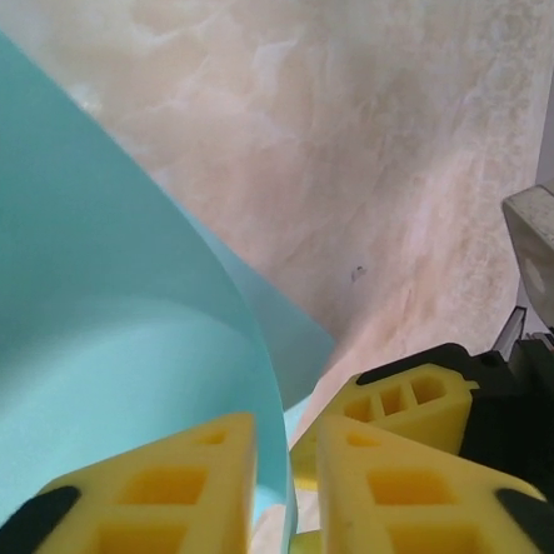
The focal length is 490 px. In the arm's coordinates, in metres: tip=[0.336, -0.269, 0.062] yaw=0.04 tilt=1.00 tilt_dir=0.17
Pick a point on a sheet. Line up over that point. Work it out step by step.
Sheet: at (43, 305)
Spot straight below the gripper: (133, 368)
Offset right in the picture ~ -0.018 m
Offset up in the picture ~ 0.023 m
Picture right, in the arm's axes = (cos(yaw), sin(yaw)) = (cos(0.04), sin(0.04)) = (0.999, 0.040)
Picture up, in the arm's axes = (-sin(yaw), cos(yaw)) = (-0.040, 0.999)
Move = offset right * picture right + offset up * picture up = -0.018 * (0.999, 0.040) + 0.023 * (-0.040, 0.999) = (-0.019, 0.022) m
New position = tip + move = (0.336, -0.269) + (-0.019, 0.022) = (0.317, -0.247) m
Distance to move = sqrt((-0.019)**2 + 0.022**2) = 0.029 m
Lined up before the move (within 0.02 m)? 0.029 >= 0.02, so no
